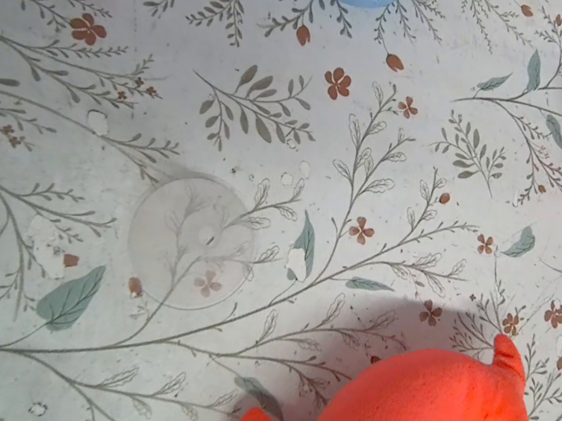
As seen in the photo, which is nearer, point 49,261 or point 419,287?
point 49,261

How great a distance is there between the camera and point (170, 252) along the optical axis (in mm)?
259

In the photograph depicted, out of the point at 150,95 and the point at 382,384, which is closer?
the point at 382,384

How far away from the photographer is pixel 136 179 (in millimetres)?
258

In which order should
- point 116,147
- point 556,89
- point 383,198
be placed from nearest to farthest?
point 116,147, point 383,198, point 556,89

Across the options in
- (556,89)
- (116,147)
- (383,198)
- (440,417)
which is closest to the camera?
(440,417)

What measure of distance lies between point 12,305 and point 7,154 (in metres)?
0.063

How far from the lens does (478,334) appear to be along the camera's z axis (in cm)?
29.4

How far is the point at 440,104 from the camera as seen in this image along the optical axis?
0.980ft

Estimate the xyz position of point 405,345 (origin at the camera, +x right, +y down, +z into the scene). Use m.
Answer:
(0.072, 0.073, 0.283)

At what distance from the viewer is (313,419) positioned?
0.268 metres

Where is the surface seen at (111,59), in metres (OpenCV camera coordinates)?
(-0.080, -0.069, 0.259)

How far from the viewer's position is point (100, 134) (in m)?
0.256

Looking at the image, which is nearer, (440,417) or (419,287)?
(440,417)

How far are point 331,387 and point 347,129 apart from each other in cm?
13.4

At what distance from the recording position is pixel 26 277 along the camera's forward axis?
24.5 cm

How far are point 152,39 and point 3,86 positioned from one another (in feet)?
0.223

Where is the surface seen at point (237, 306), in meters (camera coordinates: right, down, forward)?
(-0.020, 0.046, 0.264)

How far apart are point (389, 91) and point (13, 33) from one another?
0.620 feet

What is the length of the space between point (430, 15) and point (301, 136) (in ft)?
0.374

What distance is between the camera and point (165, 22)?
266mm

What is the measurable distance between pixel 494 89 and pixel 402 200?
0.098 metres

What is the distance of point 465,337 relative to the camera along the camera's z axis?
0.292 meters
